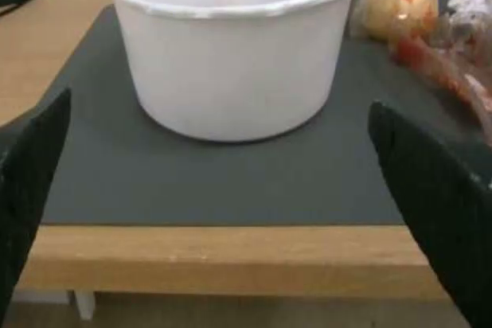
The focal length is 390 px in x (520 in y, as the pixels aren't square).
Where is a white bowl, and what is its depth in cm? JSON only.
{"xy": [232, 17], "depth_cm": 24.7}
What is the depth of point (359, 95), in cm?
35.1
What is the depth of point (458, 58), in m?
0.384
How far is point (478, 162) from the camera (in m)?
0.088
